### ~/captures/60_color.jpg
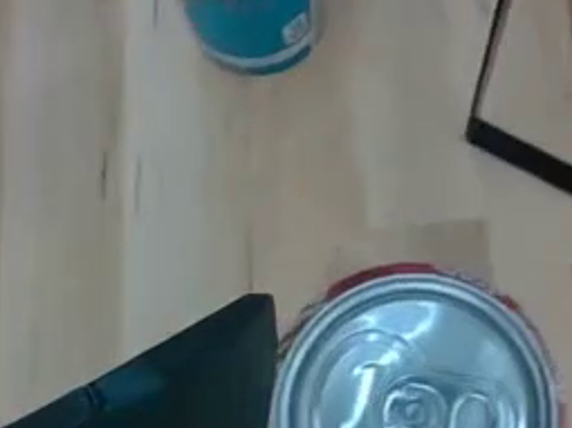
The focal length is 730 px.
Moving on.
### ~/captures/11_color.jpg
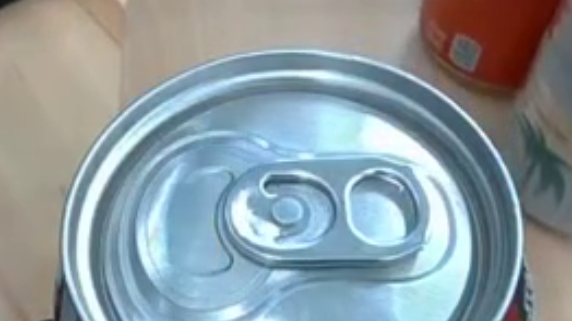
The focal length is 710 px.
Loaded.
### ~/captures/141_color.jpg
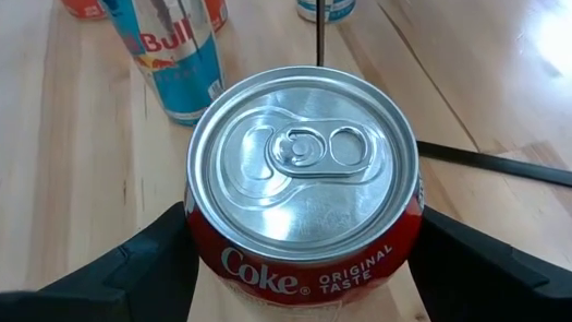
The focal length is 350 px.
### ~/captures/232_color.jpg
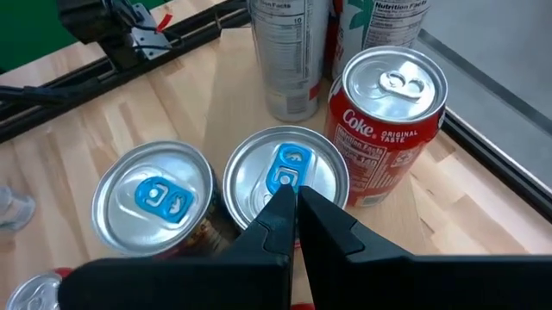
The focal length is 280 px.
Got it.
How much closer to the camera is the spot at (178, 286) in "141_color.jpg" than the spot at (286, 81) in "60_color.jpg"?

0.208 m.

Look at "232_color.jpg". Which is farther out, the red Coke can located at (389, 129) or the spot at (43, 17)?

The spot at (43, 17).

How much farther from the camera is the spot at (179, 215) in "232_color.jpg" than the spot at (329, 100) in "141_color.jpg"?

0.023 m.

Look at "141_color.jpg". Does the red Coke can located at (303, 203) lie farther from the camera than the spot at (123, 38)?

No.

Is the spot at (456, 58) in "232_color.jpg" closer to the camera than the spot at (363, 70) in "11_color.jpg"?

No.

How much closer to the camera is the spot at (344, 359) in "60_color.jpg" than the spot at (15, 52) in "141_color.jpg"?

0.179 m.

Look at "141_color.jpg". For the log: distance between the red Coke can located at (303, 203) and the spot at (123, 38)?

Around 0.169 m.

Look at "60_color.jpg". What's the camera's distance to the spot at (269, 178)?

Around 0.281 m.

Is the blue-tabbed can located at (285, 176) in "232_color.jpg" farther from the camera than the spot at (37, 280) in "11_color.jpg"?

No.

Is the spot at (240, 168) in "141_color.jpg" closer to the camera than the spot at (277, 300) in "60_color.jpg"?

Yes.

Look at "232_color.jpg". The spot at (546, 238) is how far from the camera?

Around 0.350 m.

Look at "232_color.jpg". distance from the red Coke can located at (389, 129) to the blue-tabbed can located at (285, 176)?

Around 0.060 m.

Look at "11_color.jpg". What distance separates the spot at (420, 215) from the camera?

Around 0.087 m.

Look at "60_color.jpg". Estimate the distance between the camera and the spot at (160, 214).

Around 0.284 m.

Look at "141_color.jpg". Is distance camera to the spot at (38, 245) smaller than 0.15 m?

No.

